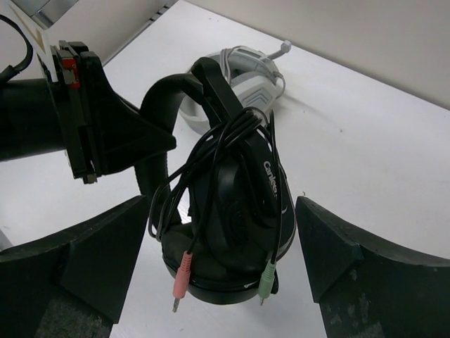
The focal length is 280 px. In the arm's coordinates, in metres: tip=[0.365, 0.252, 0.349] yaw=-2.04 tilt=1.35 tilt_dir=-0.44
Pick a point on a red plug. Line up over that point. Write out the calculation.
Red plug: at (183, 272)
Where the gripper would land: (225, 211)
Error right in the picture ≈ -0.032 m
Error up in the picture ≈ -0.031 m
Picture right, in the arm's axes = (cos(yaw), sin(yaw)) = (cos(-2.04), sin(-2.04)) = (-0.452, -0.892)
Picture up, in the arm's axes = (-sin(yaw), cos(yaw)) = (0.892, -0.452)
Move = error right × picture right + error up × picture up = -0.032 × (-0.452, -0.892) + (-0.031) × (0.892, -0.452) = (-0.013, 0.043) m
Target = tip + move = (0.365, 0.252) + (-0.013, 0.043) = (0.352, 0.295) m
Distance to move = √((-0.013)² + 0.043²) = 0.045 m
Lined up before moving (within 0.02 m)? 0.045 ≥ 0.02, so no
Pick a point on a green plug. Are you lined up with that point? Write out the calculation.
Green plug: at (268, 277)
Where the gripper would land: (225, 211)
Error right in the picture ≈ 0.022 m
Error up in the picture ≈ -0.034 m
Picture right, in the arm's axes = (cos(yaw), sin(yaw)) = (cos(-2.04), sin(-2.04)) = (-0.452, -0.892)
Picture up, in the arm's axes = (-sin(yaw), cos(yaw)) = (0.892, -0.452)
Move = error right × picture right + error up × picture up = 0.022 × (-0.452, -0.892) + (-0.034) × (0.892, -0.452) = (-0.040, -0.004) m
Target = tip + move = (0.365, 0.252) + (-0.040, -0.004) = (0.325, 0.248) m
Distance to move = √((-0.040)² + (-0.004)²) = 0.040 m
Lined up (within 0.02 m)? 0.040 ≥ 0.02, so no
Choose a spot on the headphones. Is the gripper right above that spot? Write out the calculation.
Headphones: at (250, 70)
Where the gripper would land: (225, 211)
Error right in the picture ≈ 0.006 m
Error up in the picture ≈ 0.339 m
Picture right, in the arm's axes = (cos(yaw), sin(yaw)) = (cos(-2.04), sin(-2.04)) = (-0.452, -0.892)
Picture up, in the arm's axes = (-sin(yaw), cos(yaw)) = (0.892, -0.452)
Move = error right × picture right + error up × picture up = 0.006 × (-0.452, -0.892) + 0.339 × (0.892, -0.452) = (0.300, -0.159) m
Target = tip + move = (0.365, 0.252) + (0.300, -0.159) = (0.665, 0.093) m
Distance to move = √(0.300² + (-0.159)²) = 0.340 m
Lined up (within 0.02 m)? 0.340 ≥ 0.02, so no
